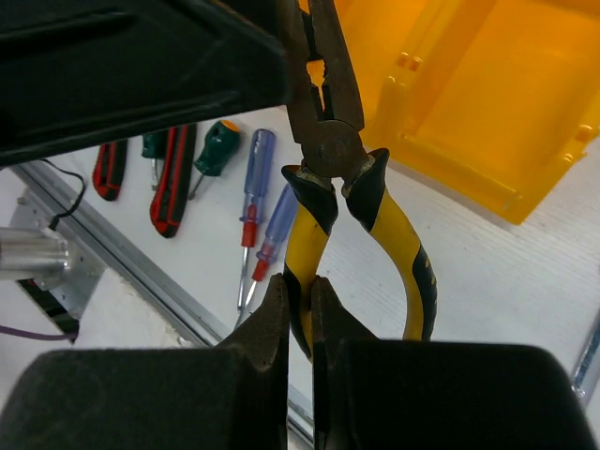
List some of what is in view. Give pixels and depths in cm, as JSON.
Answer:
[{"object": "yellow-and-black pliers", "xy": [323, 141], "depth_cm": 10.7}, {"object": "yellow tray", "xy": [469, 103], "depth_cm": 30.3}]

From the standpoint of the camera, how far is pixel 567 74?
27.7 cm

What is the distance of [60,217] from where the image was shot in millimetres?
487

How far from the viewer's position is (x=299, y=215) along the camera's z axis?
0.12 metres

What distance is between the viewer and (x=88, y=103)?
0.09 meters

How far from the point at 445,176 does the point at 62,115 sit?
0.838 ft

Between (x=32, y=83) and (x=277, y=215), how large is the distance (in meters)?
0.28

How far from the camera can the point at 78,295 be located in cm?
47.2

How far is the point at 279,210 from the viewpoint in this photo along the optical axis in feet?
1.17

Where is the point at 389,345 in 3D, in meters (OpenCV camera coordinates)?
(0.008, 0.011, 0.035)

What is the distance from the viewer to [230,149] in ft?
1.25

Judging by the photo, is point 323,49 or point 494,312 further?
point 494,312

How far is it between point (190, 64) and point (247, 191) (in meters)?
0.29

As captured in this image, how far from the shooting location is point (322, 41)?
10.3cm

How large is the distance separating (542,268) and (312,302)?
0.24 m

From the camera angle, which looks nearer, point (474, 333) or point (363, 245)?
point (474, 333)

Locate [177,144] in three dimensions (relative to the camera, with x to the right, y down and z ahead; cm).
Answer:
(-14.1, -9.2, 40.7)
